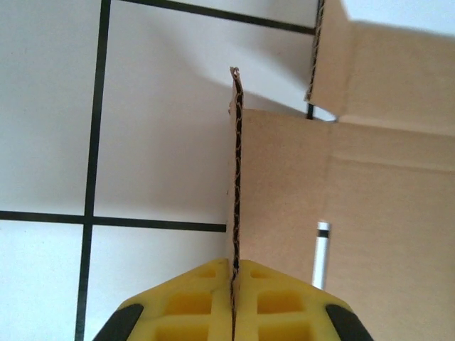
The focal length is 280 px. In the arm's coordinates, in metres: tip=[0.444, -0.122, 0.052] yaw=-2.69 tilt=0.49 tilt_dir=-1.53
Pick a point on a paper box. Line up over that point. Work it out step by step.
Paper box: at (372, 173)
Where the gripper would land: (211, 241)
Error right in the picture ≈ 0.085 m
Error up in the picture ≈ 0.032 m
Picture right, in the arm's axes = (cos(yaw), sin(yaw)) = (cos(-2.69), sin(-2.69)) = (-0.900, -0.436)
Picture up, in the arm's axes = (-sin(yaw), cos(yaw)) = (0.436, -0.900)
Move = error right · picture right + error up · picture up = 0.085 · (-0.900, -0.436) + 0.032 · (0.436, -0.900) = (-0.063, -0.066) m
Target = tip + move = (0.444, -0.122) + (-0.063, -0.066) = (0.381, -0.188) m
Distance to move = √((-0.063)² + (-0.066)²) = 0.091 m
Lined up before the move (within 0.02 m)? 0.091 ≥ 0.02, so no
